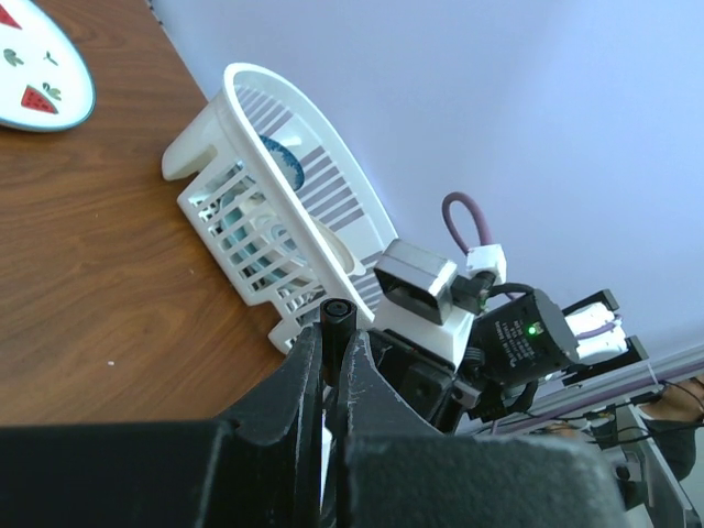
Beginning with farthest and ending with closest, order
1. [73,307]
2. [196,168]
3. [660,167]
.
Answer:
[660,167], [196,168], [73,307]

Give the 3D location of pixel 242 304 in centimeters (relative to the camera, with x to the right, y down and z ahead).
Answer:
(-15.6, 4.9, 57.4)

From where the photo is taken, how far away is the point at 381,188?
77.9cm

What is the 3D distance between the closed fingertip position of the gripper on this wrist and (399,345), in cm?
10.4

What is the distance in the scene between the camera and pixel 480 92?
682 millimetres

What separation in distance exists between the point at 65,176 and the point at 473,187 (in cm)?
57.6

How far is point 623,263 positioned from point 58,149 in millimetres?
785

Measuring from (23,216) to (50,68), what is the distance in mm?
200

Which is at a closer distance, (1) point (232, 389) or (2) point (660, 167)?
(1) point (232, 389)

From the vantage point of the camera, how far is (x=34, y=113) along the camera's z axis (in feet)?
1.38

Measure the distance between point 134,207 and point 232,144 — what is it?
135 millimetres

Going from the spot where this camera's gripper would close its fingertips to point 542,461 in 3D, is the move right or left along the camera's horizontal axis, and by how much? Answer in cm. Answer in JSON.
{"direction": "right", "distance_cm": 2.2}

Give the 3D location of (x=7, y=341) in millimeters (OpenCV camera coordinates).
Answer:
(-267, 56, 321)

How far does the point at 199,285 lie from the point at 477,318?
35.1cm

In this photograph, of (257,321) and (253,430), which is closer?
(253,430)

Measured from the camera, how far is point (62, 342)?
13.95 inches

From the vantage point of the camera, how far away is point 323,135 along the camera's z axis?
73.9 centimetres

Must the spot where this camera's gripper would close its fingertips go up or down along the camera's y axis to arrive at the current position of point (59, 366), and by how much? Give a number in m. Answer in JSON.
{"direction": "down", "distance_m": 0.056}

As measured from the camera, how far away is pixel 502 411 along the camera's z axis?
355 mm

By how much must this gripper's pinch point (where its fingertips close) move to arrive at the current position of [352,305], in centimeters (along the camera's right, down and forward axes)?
(0.6, -1.2, -1.0)

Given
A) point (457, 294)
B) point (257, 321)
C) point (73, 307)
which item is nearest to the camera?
point (457, 294)

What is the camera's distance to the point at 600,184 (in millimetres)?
664

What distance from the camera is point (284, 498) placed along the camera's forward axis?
0.223ft

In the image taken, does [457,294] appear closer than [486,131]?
Yes

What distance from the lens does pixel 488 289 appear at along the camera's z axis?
229 mm

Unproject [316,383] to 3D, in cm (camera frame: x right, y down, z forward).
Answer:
(-1.1, 2.9, 10.6)

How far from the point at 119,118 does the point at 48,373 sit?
1.130 feet
